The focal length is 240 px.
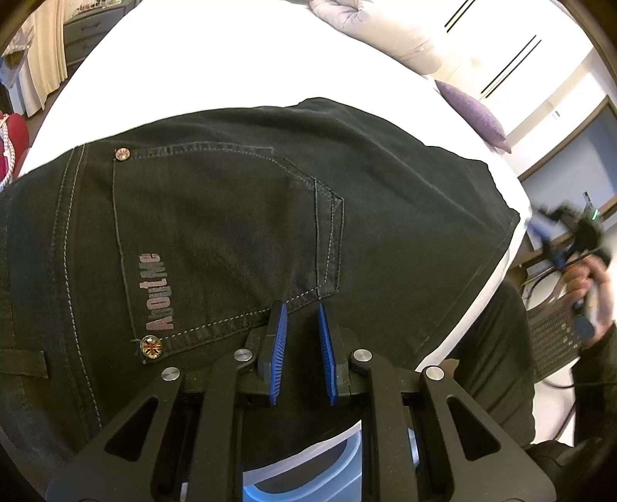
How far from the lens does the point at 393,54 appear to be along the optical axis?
71.9cm

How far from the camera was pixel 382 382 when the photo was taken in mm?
68

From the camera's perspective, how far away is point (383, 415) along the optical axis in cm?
5.3

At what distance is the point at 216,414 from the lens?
5.4 centimetres

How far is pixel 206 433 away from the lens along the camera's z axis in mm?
46

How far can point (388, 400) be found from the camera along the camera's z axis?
59 millimetres

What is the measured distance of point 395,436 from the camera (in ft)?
0.146

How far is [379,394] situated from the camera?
62 millimetres

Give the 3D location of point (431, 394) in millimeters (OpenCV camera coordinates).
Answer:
(41, 45, 58)

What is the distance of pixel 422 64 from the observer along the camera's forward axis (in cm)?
75.1
